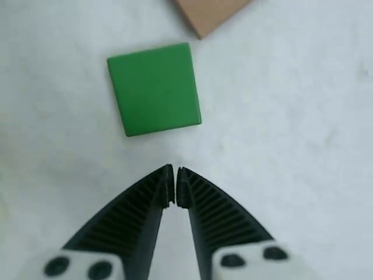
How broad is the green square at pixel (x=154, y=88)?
3.5 cm
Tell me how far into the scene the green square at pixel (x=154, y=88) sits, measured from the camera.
11.3 cm
